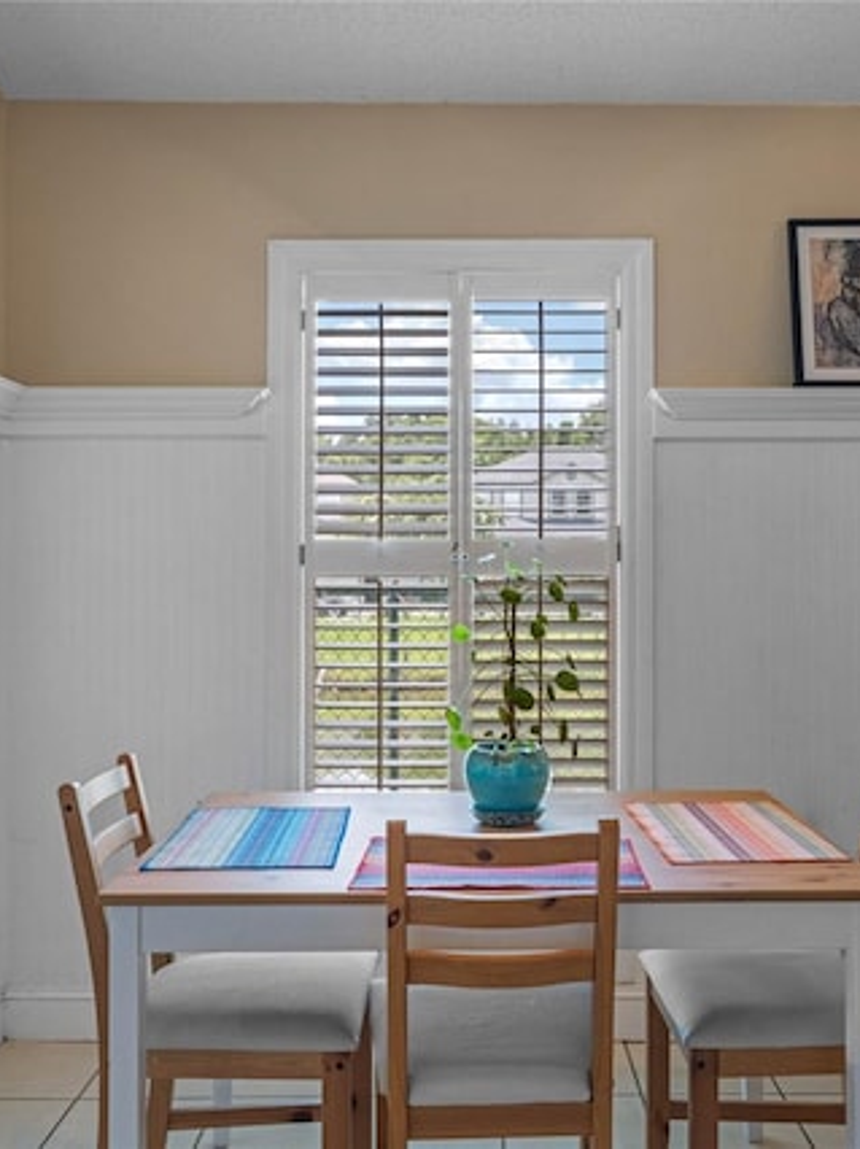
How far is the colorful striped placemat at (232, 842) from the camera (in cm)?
247.5
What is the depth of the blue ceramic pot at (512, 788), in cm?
258.4
